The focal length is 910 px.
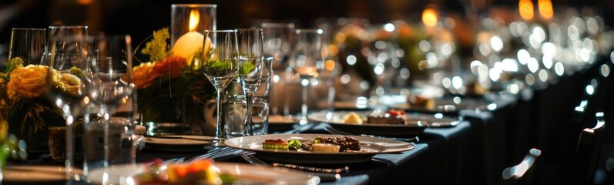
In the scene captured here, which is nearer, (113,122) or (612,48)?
(113,122)

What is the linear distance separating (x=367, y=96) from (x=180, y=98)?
185 centimetres

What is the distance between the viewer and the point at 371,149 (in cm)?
217

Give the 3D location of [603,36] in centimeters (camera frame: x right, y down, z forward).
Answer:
(399, -75, 1221)

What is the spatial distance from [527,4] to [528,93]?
8.13 meters

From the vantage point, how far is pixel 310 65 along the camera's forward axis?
124 inches

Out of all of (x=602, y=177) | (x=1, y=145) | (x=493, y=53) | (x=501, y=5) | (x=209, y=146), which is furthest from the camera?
(x=501, y=5)

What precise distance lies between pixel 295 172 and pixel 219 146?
0.64m

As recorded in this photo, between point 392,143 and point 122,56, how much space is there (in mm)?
734

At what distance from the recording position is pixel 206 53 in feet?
7.20

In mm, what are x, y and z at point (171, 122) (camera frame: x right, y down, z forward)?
(-378, 83, 2529)

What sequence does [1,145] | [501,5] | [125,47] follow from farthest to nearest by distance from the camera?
[501,5]
[125,47]
[1,145]

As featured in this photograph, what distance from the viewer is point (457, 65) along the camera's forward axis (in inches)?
261

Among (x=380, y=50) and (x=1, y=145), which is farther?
(x=380, y=50)

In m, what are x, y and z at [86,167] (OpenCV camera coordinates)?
(-0.38, 0.13, 1.56)

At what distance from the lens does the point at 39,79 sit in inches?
77.3

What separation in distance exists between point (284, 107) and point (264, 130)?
77 centimetres

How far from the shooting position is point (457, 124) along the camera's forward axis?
299 cm

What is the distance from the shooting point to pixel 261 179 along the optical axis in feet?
5.01

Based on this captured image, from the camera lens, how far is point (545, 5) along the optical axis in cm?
1458

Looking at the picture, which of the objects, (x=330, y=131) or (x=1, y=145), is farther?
(x=330, y=131)

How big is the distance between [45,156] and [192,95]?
591 millimetres

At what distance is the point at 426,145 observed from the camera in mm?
2426
